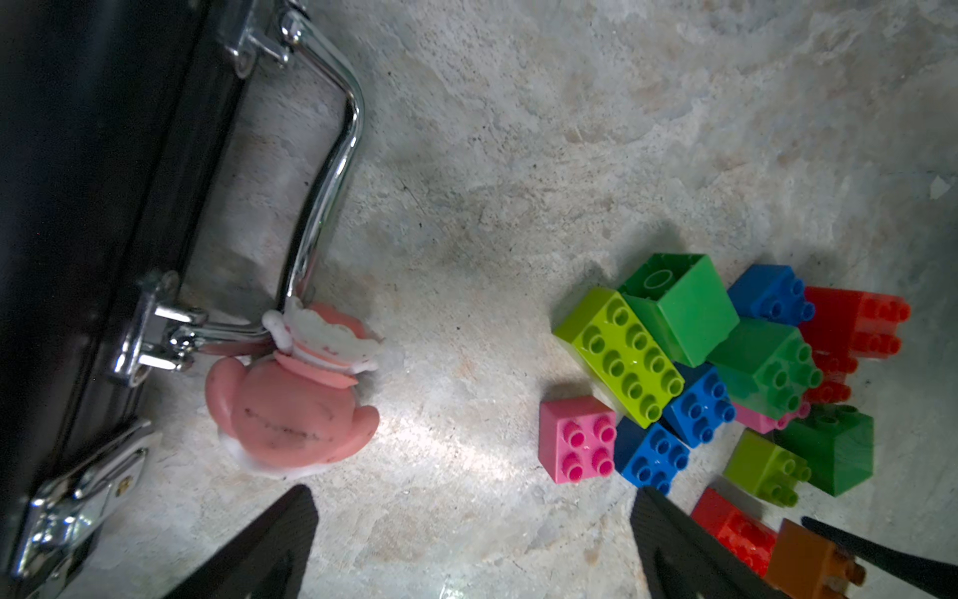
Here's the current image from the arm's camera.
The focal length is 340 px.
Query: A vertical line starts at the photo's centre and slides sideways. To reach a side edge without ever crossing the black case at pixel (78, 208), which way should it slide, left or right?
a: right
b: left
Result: a
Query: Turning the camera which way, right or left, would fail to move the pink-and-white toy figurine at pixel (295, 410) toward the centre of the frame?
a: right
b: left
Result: a
